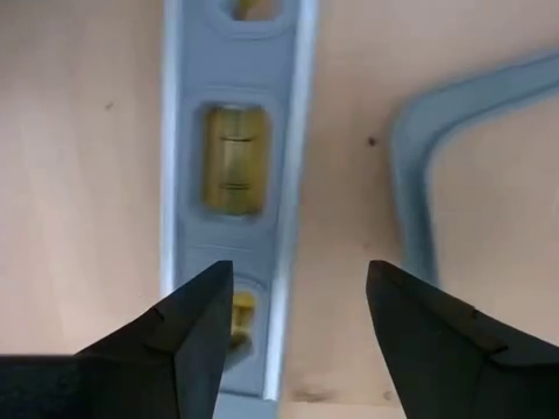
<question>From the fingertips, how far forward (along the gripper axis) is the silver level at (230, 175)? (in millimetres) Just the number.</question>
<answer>12</answer>
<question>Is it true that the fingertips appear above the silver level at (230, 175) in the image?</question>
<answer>no</answer>
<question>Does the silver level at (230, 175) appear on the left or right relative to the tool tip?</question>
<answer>left</answer>
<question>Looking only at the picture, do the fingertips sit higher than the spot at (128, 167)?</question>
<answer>no</answer>
